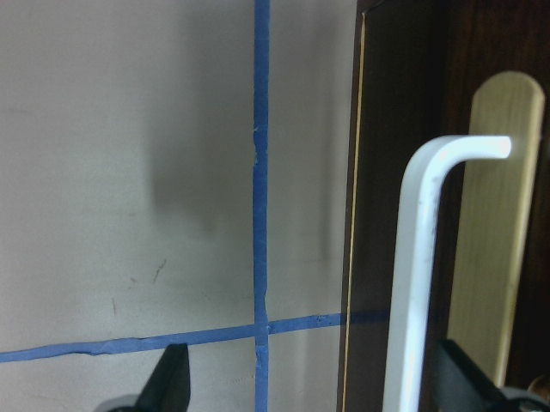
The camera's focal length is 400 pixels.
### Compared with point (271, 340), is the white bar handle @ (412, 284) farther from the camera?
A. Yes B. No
B. No

